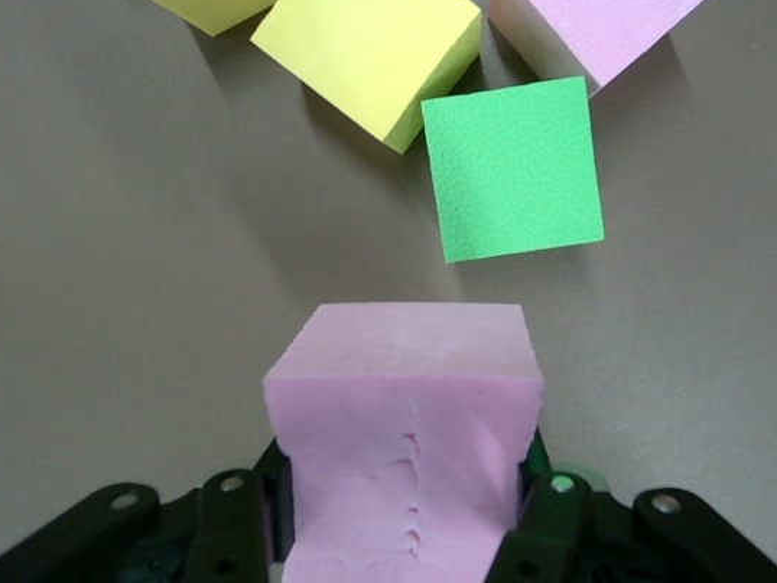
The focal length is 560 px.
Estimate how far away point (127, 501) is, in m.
0.11
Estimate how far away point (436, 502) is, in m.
0.13
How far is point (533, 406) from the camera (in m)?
0.12
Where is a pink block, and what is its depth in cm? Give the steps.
Location: (403, 406)
Edge pixels: (279, 443), (529, 443)
Span in the image = 529 - 279 = 250 px
True span ≈ 5.6 cm
Distance from the camera = focal length · true span / span in the image = 560 · 5.6 / 250 = 12.5 cm
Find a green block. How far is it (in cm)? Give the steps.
Location: (511, 150)
Edge pixels: (503, 90), (526, 250)
Span in the image = √((526 - 503)² + (250 - 90)²) = 162 px
True span ≈ 5.9 cm
Distance from the camera = focal length · true span / span in the image = 560 · 5.9 / 162 = 20.4 cm
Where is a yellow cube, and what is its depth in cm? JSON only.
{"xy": [367, 26], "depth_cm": 20.2}
